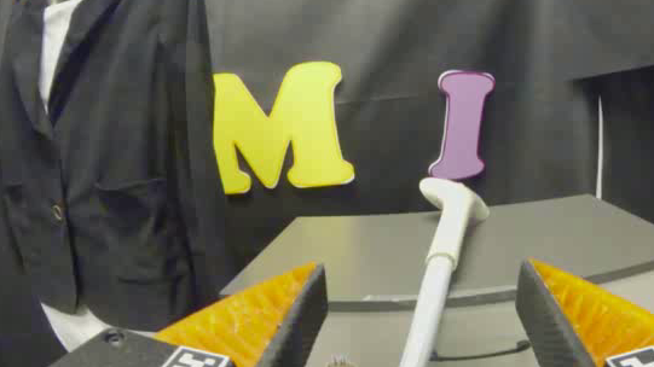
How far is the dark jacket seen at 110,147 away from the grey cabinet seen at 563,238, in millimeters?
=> 609 mm
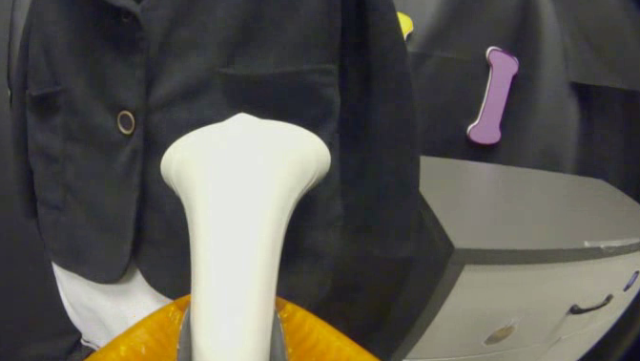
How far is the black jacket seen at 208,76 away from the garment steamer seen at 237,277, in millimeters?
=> 186 mm
